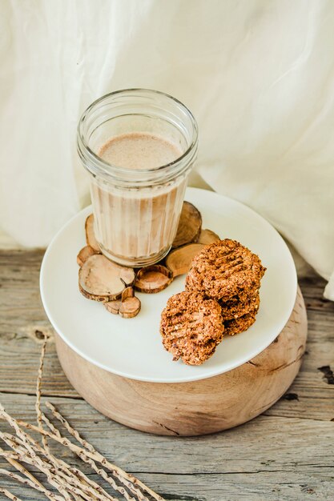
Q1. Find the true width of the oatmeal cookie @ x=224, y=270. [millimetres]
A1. 59 millimetres

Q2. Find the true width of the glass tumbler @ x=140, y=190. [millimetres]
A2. 79 millimetres

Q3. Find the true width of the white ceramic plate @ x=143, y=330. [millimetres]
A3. 196 millimetres

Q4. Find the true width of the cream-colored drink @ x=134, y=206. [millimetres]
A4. 71 millimetres

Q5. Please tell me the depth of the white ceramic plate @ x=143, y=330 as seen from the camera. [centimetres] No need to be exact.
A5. 70 centimetres

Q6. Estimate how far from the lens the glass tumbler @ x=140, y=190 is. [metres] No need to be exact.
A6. 0.66 metres

